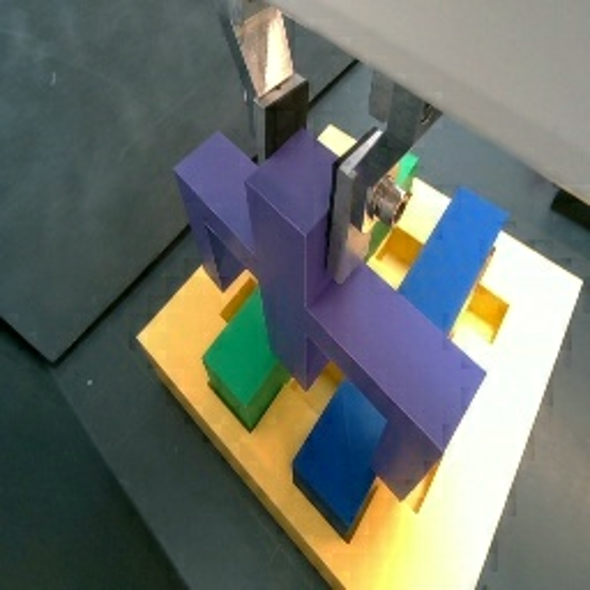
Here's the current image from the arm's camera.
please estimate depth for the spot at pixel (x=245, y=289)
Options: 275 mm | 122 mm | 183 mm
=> 275 mm
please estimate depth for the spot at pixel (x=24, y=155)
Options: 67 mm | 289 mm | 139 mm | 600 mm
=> 289 mm
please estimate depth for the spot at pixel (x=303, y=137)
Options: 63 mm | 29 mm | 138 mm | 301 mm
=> 138 mm
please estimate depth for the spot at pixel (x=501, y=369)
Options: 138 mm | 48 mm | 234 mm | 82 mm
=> 234 mm
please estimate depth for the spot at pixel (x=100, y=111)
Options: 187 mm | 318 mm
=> 318 mm
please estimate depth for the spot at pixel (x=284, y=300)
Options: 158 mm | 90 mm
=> 158 mm
